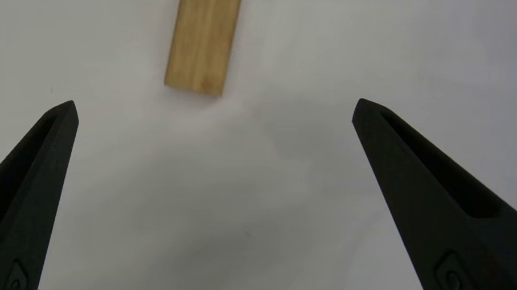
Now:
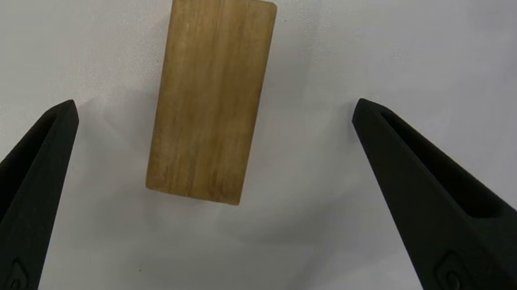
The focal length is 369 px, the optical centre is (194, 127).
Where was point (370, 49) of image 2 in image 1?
[309, 15]
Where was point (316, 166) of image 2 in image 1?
[276, 92]
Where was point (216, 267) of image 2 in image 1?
[208, 164]
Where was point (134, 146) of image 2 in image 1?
[155, 77]
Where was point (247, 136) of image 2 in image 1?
[227, 53]
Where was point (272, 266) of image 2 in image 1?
[246, 164]
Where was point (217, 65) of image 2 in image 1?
[211, 10]
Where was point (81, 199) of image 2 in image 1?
[116, 114]
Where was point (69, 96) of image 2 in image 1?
[113, 42]
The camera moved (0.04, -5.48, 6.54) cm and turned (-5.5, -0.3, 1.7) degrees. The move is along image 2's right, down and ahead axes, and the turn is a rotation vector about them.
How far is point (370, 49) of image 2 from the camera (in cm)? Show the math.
Same point in image 1: (309, 15)
Lens distortion: small
With the camera's turn undone = (309, 15) rotated by (5.5, 0.3, -1.7) degrees = (311, -29)
Shift in y = -29 - 49 = -78 px
Pixels from centre = -29 - 127 = -156 px
Depth = (focal length * move down - pixels from centre * move ahead) / shift = (369 * (-5.48) - (-156) * 6.54) / (-78) = (-2022.12 - (-1020.24)) / (-78) = -1001.88 / (-78) = 12.8 cm
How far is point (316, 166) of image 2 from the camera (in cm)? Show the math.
Same point in image 1: (276, 92)
Lens distortion: small
With the camera's turn undone = (276, 92) rotated by (5.5, 0.3, -1.7) degrees = (278, 53)
Shift in y = 53 - 166 = -113 px
Pixels from centre = 53 - 127 = -74 px
Depth = (focal length * move down - pixels from centre * move ahead) / shift = (369 * (-5.48) - (-74) * 6.54) / (-113) = (-2022.12 - (-483.96)) / (-113) = -1538.16 / (-113) = 13.6 cm
